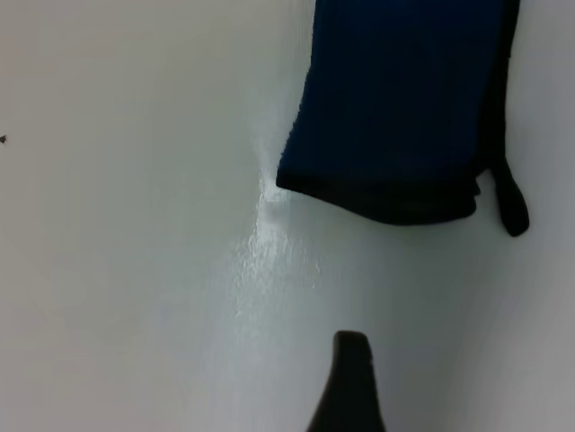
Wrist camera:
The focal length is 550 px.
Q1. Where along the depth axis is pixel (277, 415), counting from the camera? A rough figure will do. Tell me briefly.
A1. The camera is 30 centimetres from pixel (277, 415).

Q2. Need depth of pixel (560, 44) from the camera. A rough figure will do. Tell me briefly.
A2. Pixel (560, 44) sits about 28 centimetres away.

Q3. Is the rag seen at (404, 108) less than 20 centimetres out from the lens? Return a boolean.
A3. false

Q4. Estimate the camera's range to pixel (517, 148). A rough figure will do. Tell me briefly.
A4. Around 29 centimetres.

